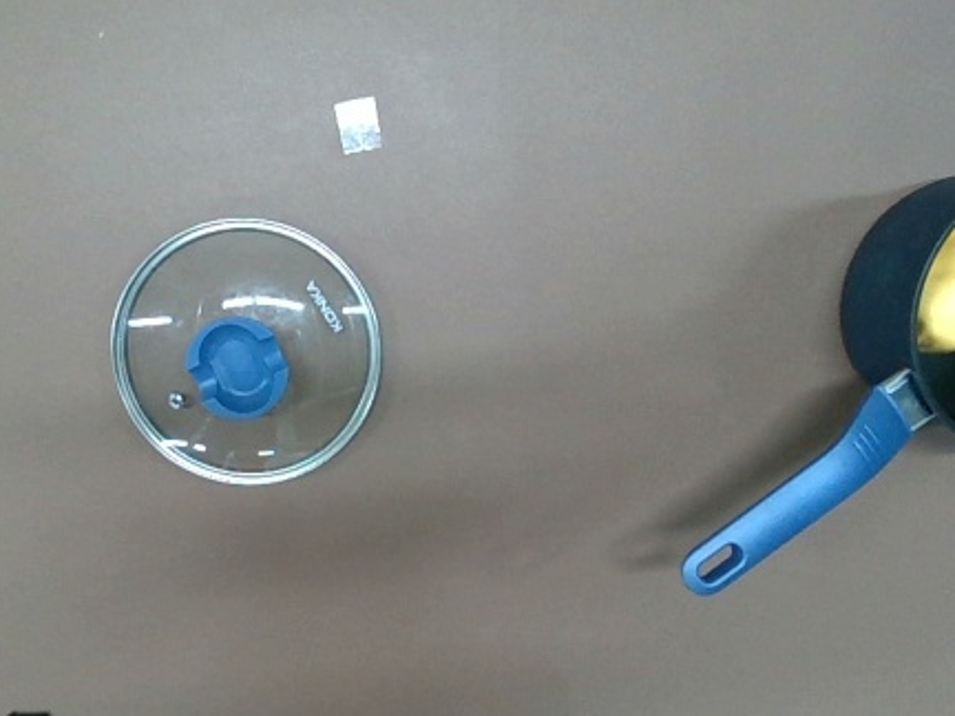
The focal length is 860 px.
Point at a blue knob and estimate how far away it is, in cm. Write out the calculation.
Position in the image: (237, 365)
Edges: (219, 322), (258, 416)
Apparent size = sqrt((258 - 219)^2 + (416 - 322)^2) = 102 px
Physical size ≈ 5.9 cm
Distance from the camera = focal length * physical size / apparent size = 860 * 5.9 / 102 = 49.7 cm
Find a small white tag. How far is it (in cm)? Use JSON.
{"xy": [361, 133], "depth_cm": 52.3}
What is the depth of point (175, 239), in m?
0.531
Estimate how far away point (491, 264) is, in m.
0.541
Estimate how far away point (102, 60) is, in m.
0.512
